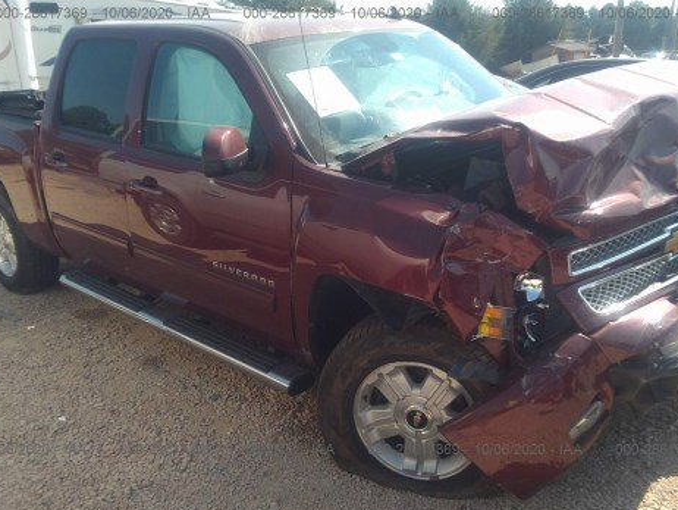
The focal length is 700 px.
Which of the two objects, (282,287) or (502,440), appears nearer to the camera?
(502,440)

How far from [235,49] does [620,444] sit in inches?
101

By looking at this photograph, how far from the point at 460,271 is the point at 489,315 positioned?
0.61 ft

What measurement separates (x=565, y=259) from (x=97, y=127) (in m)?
2.88

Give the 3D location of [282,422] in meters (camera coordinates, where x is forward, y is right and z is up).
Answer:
(3.57, -0.29, -0.85)

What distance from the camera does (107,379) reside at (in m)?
4.09

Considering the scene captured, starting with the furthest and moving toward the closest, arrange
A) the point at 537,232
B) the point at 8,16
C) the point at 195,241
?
1. the point at 8,16
2. the point at 195,241
3. the point at 537,232

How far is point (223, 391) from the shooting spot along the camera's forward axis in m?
3.90

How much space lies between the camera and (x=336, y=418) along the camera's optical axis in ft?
9.90

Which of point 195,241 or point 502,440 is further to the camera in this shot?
point 195,241

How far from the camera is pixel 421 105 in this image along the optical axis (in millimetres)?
3533

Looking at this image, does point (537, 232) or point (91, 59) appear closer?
point (537, 232)

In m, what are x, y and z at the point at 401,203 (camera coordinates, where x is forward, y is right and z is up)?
(2.67, 0.24, 0.20)

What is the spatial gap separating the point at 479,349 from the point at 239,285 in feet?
4.21

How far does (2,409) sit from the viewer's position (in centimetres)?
383

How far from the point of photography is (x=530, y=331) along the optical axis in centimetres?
257

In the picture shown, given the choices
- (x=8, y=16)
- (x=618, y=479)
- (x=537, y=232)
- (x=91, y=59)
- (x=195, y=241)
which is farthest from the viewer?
(x=8, y=16)

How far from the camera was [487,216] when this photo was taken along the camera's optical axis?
2.46 m

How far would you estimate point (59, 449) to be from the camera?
3450mm

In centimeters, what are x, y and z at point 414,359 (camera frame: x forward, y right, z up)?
(275, 30, -41)

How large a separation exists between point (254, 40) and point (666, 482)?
8.93ft

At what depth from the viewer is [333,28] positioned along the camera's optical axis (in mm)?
3709

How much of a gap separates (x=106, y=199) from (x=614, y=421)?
2.95 meters
